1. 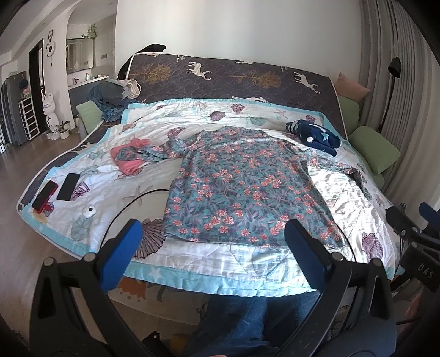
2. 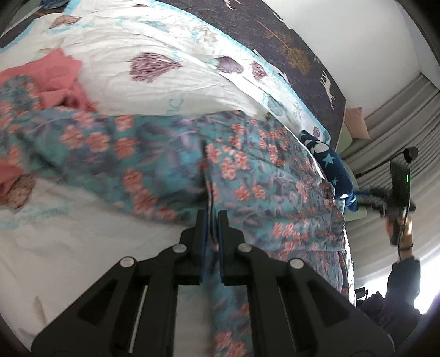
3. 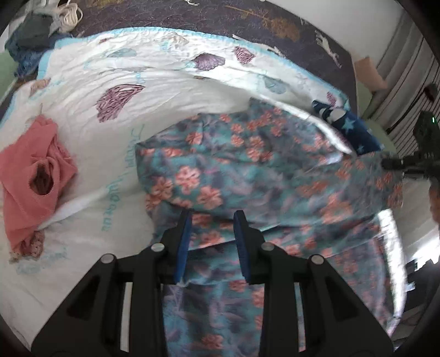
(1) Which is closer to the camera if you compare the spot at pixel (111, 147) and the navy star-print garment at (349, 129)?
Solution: The spot at pixel (111, 147) is closer.
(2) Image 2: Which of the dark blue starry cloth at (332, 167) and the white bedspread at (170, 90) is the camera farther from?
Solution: the dark blue starry cloth
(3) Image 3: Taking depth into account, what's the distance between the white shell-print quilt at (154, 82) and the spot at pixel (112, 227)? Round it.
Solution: roughly 11 in
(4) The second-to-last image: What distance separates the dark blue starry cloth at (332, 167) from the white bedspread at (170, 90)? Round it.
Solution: roughly 22 in
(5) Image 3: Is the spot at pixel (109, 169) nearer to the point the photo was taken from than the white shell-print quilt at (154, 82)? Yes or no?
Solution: yes
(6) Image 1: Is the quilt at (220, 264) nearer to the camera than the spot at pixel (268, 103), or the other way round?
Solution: Should be the quilt at (220, 264).
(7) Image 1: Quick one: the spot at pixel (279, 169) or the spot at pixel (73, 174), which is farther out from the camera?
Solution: The spot at pixel (73, 174) is more distant.
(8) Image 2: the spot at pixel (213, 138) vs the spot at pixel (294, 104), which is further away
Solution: The spot at pixel (294, 104), it's more distant.
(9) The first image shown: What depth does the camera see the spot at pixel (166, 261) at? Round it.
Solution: The spot at pixel (166, 261) sits about 10 in away.
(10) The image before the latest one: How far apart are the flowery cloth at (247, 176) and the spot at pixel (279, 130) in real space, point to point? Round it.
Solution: 7 in
